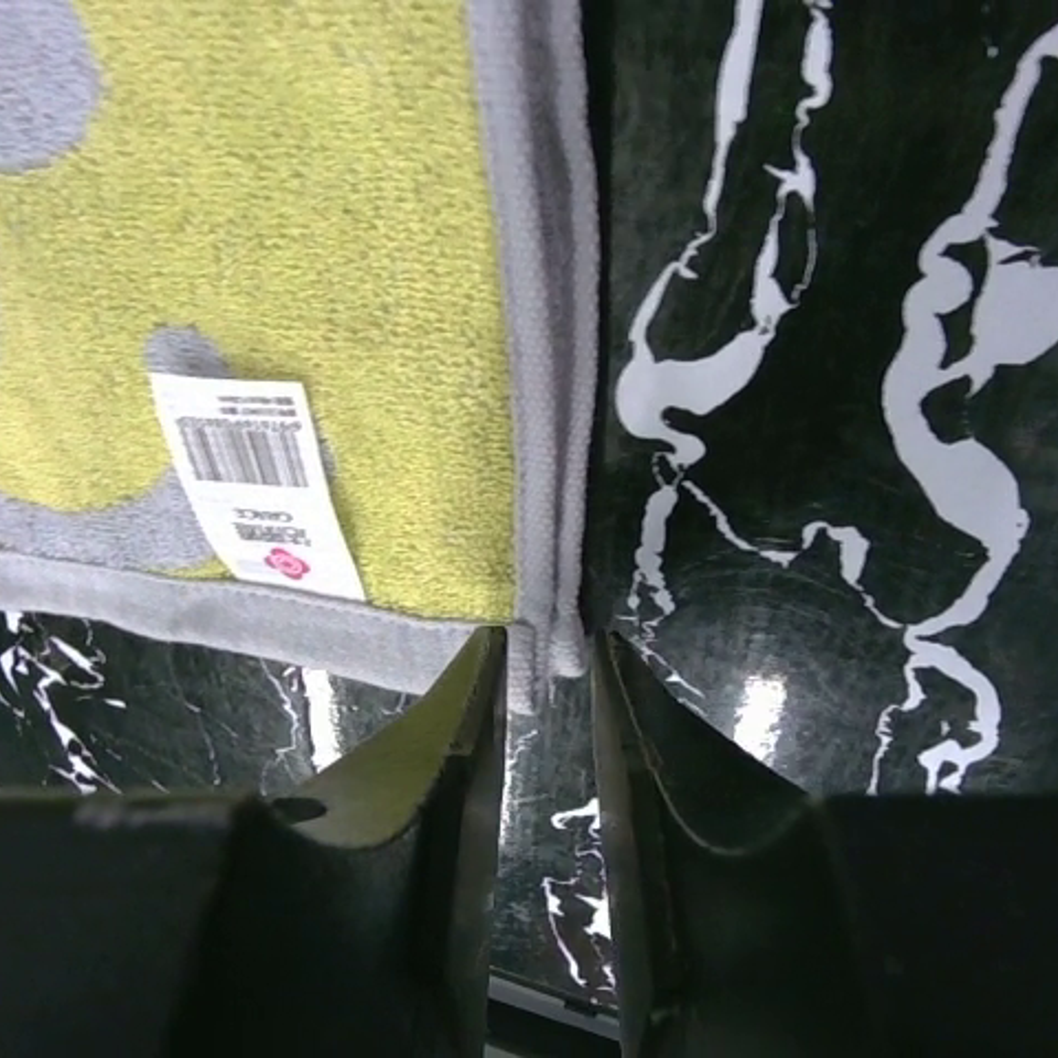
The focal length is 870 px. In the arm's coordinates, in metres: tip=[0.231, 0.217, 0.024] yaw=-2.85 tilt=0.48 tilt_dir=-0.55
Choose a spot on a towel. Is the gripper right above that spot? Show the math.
Towel: pixel (331, 197)
Where the gripper would land: (566, 618)
Offset right in the image ≈ -0.035 m
Offset up in the image ≈ 0.072 m
Image right, in the arm's axes = (cos(yaw), sin(yaw)) = (cos(-2.85), sin(-2.85)) = (-0.958, -0.287)
Image up, in the arm's axes = (-sin(yaw), cos(yaw)) = (0.287, -0.958)
Move = offset right * image right + offset up * image up = -0.035 * (-0.958, -0.287) + 0.072 * (0.287, -0.958) = (0.054, -0.059) m
Goal = tip + move = (0.231, 0.217) + (0.054, -0.059) = (0.285, 0.158) m
Distance to move = sqrt(0.054^2 + (-0.059)^2) = 0.080 m
Lined up (within 0.02 m)? 0.080 >= 0.02, so no
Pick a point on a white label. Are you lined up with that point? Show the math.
White label: pixel (243, 439)
Where the gripper would land: (566, 618)
Offset right in the image ≈ -0.058 m
Offset up in the image ≈ 0.031 m
Image right, in the arm's axes = (cos(yaw), sin(yaw)) = (cos(-2.85), sin(-2.85)) = (-0.958, -0.287)
Image up, in the arm's axes = (-sin(yaw), cos(yaw)) = (0.287, -0.958)
Move = offset right * image right + offset up * image up = -0.058 * (-0.958, -0.287) + 0.031 * (0.287, -0.958) = (0.064, -0.013) m
Goal = tip + move = (0.231, 0.217) + (0.064, -0.013) = (0.295, 0.204) m
Distance to move = sqrt(0.064^2 + (-0.013)^2) = 0.065 m
Lined up (within 0.02 m)? 0.065 >= 0.02, so no
